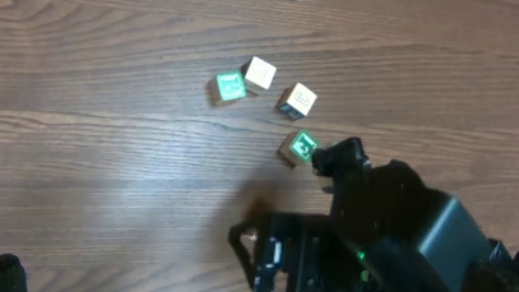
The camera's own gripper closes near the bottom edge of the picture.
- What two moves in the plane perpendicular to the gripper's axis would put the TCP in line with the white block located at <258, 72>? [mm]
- 25 mm to the right; 75 mm down
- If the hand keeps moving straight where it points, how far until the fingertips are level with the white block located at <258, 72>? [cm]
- 38.6 cm
